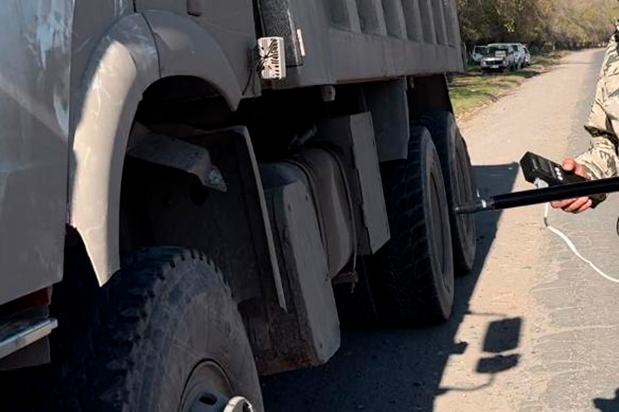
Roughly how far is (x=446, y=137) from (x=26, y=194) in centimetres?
503

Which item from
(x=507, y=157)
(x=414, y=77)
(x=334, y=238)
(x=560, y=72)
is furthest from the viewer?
(x=560, y=72)

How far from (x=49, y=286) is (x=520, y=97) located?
29.5m

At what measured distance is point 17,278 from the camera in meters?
1.55

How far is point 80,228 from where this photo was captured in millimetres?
1737

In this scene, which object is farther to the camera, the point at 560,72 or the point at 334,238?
the point at 560,72

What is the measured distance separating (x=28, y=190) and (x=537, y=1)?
47.5 metres

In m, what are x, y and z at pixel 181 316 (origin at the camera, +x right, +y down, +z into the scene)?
(-0.27, 0.24, 2.09)

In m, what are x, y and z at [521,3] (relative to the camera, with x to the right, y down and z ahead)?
(8.69, -8.33, 37.96)

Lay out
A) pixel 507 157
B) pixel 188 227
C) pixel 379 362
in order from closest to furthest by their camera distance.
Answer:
pixel 188 227
pixel 379 362
pixel 507 157

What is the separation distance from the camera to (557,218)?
8.63 meters

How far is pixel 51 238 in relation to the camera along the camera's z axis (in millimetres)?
1643

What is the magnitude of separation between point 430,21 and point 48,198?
5.03 meters

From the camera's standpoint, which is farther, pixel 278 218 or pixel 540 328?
pixel 540 328

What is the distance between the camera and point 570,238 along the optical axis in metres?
7.91

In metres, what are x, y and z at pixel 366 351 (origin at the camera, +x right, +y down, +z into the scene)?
(0.32, 0.81, 5.32)

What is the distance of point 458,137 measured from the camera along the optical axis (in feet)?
22.6

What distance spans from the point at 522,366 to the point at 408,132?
1.44 m

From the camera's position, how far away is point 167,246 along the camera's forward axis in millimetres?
2360

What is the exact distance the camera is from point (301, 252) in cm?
299

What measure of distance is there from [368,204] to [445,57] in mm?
3041

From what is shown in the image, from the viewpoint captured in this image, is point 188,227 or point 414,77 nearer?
point 188,227

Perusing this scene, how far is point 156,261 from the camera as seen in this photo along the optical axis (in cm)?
215
